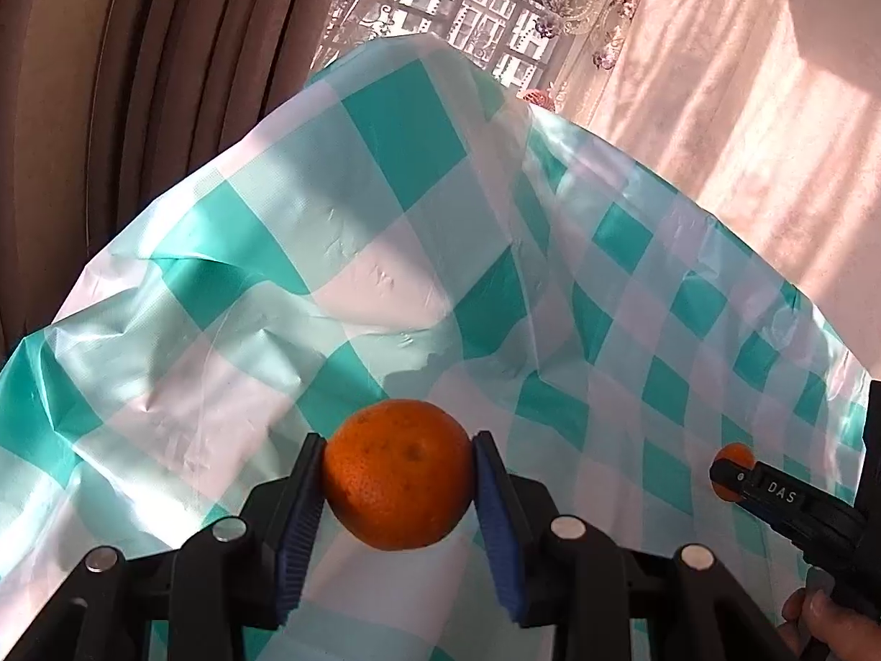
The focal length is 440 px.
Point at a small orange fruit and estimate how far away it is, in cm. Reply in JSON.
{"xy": [396, 465], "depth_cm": 9.9}
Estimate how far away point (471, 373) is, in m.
0.269
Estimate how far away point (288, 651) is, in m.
0.126
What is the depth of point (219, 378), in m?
0.169
